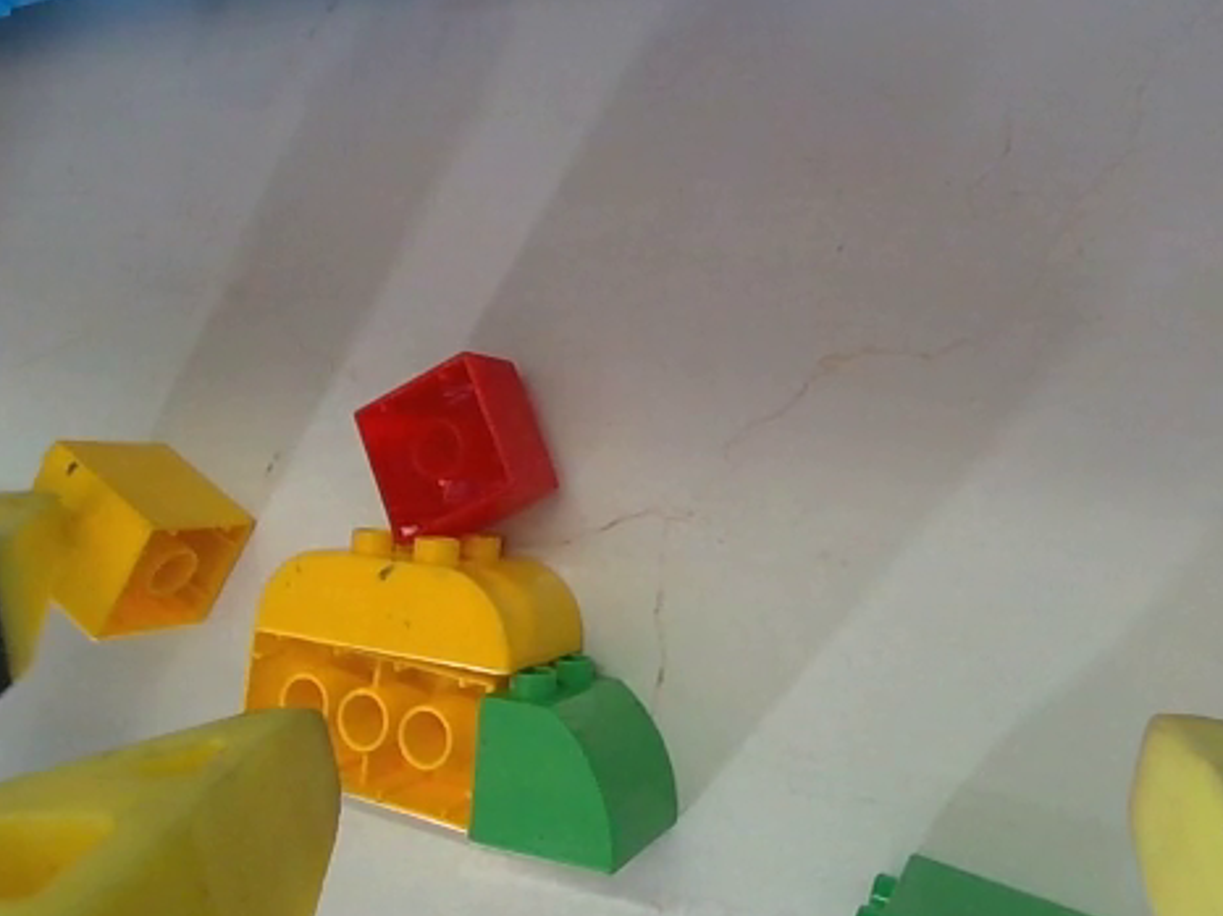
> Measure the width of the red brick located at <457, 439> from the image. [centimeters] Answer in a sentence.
The real width of the red brick located at <457, 439> is roughly 3.7 centimeters.
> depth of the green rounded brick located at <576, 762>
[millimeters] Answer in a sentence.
The green rounded brick located at <576, 762> sits 192 millimeters from the camera.
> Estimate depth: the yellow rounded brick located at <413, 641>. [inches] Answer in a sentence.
The estimated depth of the yellow rounded brick located at <413, 641> from the camera is 8.1 inches.
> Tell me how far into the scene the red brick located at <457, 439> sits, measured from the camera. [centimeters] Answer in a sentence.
The red brick located at <457, 439> sits 21.7 centimeters from the camera.
